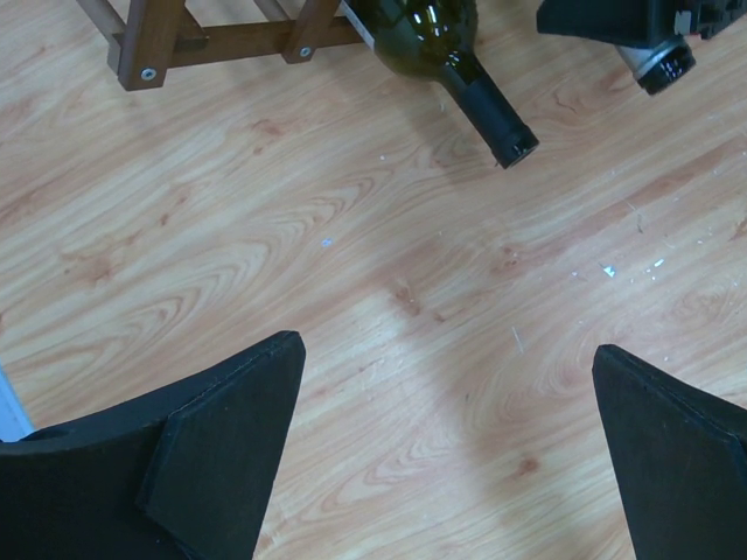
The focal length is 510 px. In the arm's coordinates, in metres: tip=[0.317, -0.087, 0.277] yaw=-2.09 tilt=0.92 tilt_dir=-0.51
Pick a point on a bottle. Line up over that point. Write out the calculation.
Bottle: at (417, 32)
Spot straight below the gripper: (453, 324)
Offset right in the picture ≈ -0.026 m
Offset up in the picture ≈ 0.186 m
Picture right, in the arm's axes = (cos(yaw), sin(yaw)) = (cos(-2.09), sin(-2.09)) = (-0.496, -0.868)
Picture up, in the arm's axes = (-sin(yaw), cos(yaw)) = (0.868, -0.496)
Move = offset right × picture right + offset up × picture up = -0.026 × (-0.496, -0.868) + 0.186 × (0.868, -0.496) = (0.174, -0.070) m
New position = tip + move = (0.317, -0.087) + (0.174, -0.070) = (0.491, -0.157) m
Length of the move = √(0.174² + (-0.070)²) = 0.188 m
Already lined up (within 0.02 m)? 0.188 ≥ 0.02, so no
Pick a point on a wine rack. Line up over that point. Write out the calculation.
Wine rack: at (160, 41)
Spot straight below the gripper: (453, 324)
Offset right in the picture ≈ -0.156 m
Offset up in the picture ≈ 0.149 m
Picture right, in the arm's axes = (cos(yaw), sin(yaw)) = (cos(-2.09), sin(-2.09)) = (-0.496, -0.868)
Picture up, in the arm's axes = (-sin(yaw), cos(yaw)) = (0.868, -0.496)
Move = offset right × picture right + offset up × picture up = -0.156 × (-0.496, -0.868) + 0.149 × (0.868, -0.496) = (0.207, 0.062) m
New position = tip + move = (0.317, -0.087) + (0.207, 0.062) = (0.524, -0.025) m
Length of the move = √(0.207² + 0.062²) = 0.216 m
Already lined up (within 0.02 m)? 0.216 ≥ 0.02, so no
